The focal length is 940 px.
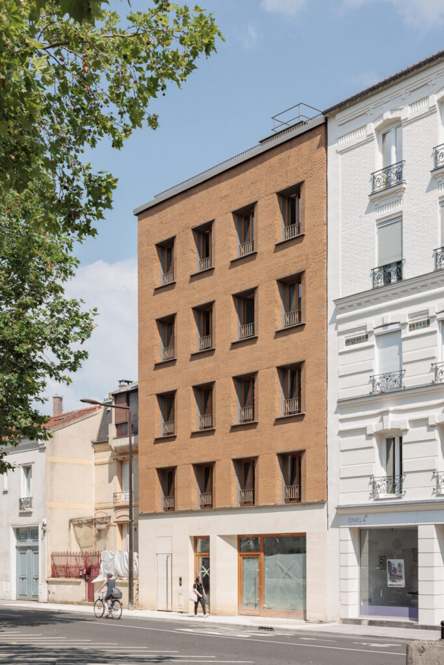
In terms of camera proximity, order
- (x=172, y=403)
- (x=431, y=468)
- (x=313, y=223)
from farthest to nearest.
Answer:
(x=172, y=403) > (x=313, y=223) > (x=431, y=468)

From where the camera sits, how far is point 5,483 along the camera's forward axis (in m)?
54.2

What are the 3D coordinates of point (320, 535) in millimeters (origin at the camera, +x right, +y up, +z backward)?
(3403, -7042, -32469)

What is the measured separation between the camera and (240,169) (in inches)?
1497

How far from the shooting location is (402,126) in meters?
31.6

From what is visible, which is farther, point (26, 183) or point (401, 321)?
point (401, 321)

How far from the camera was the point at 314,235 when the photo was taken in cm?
3425

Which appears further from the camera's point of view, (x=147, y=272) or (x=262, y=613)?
(x=147, y=272)

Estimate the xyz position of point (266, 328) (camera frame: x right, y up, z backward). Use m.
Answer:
(1.72, 0.14, -35.97)

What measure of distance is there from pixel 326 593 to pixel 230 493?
6.31m

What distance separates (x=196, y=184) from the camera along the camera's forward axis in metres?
40.0

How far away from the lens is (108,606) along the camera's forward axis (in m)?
34.0

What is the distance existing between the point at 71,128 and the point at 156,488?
2636 cm

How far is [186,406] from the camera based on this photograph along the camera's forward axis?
3953cm

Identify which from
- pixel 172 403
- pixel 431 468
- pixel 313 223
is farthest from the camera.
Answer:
pixel 172 403

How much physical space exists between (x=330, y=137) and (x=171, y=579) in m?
19.1

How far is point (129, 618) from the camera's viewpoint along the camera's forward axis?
3469cm

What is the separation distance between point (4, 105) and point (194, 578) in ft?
93.2

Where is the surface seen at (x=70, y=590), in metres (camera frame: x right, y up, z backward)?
(-7.55, -12.88, -46.69)

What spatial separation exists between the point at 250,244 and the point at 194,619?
1460 centimetres

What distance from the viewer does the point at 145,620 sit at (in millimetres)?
33750

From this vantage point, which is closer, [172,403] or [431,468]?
[431,468]

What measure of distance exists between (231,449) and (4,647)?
16.2m
